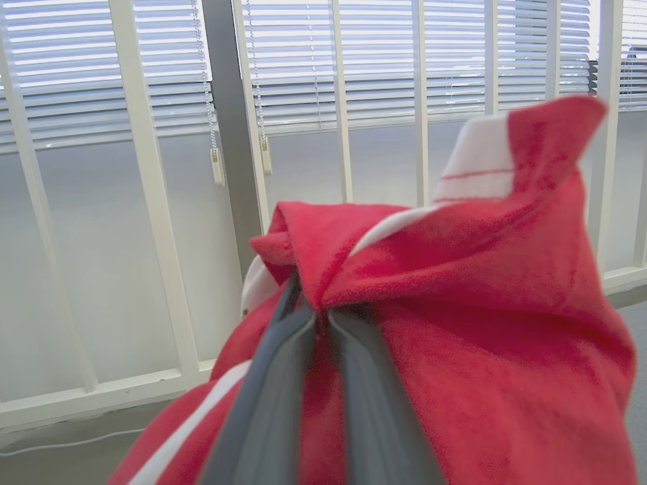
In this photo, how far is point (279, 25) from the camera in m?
0.717

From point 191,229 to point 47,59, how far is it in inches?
17.79

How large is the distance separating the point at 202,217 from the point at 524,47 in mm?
923

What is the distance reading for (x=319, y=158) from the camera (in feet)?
2.726

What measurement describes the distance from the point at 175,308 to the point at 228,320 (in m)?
0.206

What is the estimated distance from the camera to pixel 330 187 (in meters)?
0.860

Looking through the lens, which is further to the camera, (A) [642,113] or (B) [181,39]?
(A) [642,113]

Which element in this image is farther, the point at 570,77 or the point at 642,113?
the point at 642,113

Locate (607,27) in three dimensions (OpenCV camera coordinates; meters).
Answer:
(0.745, -0.564, 0.886)

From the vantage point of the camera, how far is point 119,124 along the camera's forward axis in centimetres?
68.9

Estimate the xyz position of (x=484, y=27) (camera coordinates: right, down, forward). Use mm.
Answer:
(390, -522, 833)

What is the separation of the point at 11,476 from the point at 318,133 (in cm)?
97.0

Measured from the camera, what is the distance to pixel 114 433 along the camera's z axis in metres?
0.745

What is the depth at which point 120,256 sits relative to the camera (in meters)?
0.821

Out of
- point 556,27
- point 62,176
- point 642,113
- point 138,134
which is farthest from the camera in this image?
point 642,113

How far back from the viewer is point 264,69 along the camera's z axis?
28.82 inches

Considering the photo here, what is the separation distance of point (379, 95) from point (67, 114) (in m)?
0.672

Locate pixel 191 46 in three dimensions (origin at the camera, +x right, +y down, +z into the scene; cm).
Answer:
(-28.3, -42.4, 72.1)

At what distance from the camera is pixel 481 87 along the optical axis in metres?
0.877

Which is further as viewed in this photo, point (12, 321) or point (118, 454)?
point (12, 321)

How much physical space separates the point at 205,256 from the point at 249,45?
1.673 feet

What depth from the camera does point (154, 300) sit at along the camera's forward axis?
845 mm

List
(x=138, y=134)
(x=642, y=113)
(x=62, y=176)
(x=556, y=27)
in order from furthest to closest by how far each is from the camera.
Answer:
(x=642, y=113) → (x=556, y=27) → (x=62, y=176) → (x=138, y=134)
